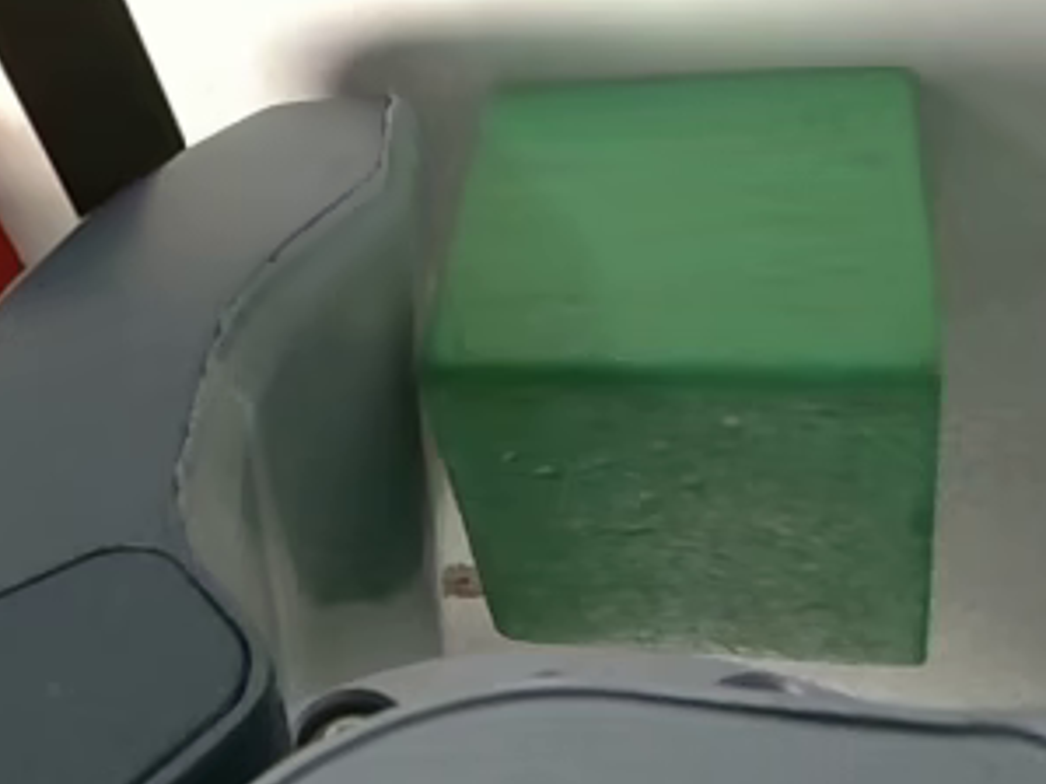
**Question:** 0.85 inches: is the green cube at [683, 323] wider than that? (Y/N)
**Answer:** Y

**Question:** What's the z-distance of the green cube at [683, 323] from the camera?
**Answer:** Roughly 10.8 centimeters

